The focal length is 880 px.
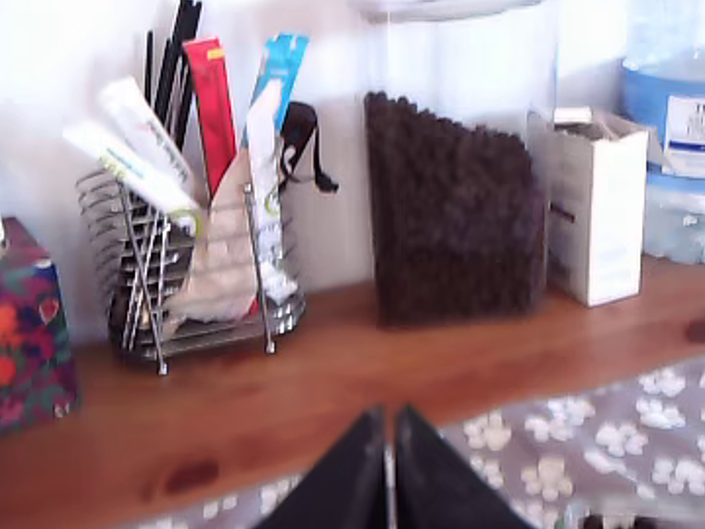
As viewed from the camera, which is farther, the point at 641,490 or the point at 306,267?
the point at 306,267

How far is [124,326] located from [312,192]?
19.8 cm

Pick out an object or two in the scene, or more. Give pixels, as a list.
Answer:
- glass dish (635, 508)

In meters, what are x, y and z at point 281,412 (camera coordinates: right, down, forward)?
(-0.051, 0.105, 0.633)

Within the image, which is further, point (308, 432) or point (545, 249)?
point (545, 249)

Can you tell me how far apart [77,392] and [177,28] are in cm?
27.4

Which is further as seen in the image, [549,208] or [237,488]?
[549,208]

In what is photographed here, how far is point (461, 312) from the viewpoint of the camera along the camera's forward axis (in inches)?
28.87

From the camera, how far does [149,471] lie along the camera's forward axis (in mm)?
578

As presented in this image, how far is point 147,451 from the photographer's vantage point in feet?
1.967

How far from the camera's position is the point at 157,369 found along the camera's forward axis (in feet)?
2.293

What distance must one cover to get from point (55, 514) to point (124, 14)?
1.167 ft

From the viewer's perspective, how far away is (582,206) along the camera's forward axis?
0.724 meters

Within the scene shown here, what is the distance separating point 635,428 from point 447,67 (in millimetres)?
333

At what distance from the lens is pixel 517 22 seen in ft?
2.452

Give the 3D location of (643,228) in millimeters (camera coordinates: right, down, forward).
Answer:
(271, -34, 825)

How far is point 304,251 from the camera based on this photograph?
0.792 metres

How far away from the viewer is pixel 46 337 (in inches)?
24.44
